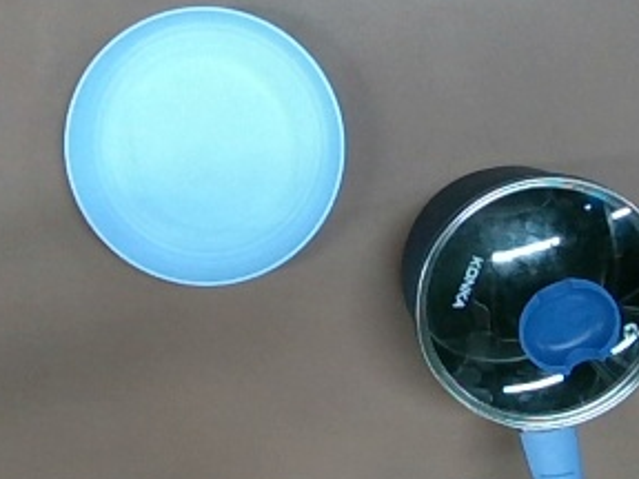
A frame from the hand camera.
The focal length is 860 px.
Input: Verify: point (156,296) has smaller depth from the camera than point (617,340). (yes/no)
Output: no
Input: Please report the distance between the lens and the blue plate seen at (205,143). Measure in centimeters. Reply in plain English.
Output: The blue plate seen at (205,143) sits 62.2cm from the camera.
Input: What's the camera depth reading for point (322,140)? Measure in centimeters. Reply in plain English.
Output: The z-distance from the camera to point (322,140) is 62.2cm.
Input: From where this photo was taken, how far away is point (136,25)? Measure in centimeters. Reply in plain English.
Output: From the lens, point (136,25) is about 58.8cm away.
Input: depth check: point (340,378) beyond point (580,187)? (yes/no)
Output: yes
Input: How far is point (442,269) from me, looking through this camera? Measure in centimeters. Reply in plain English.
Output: As far as I can tell, point (442,269) is 58.4cm from the camera.
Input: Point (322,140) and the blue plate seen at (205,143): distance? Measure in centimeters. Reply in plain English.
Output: Point (322,140) and the blue plate seen at (205,143) are 8.6cm apart.
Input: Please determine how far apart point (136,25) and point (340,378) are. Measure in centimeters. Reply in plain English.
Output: A string stretched from point (136,25) to point (340,378) would measure 30.5cm.
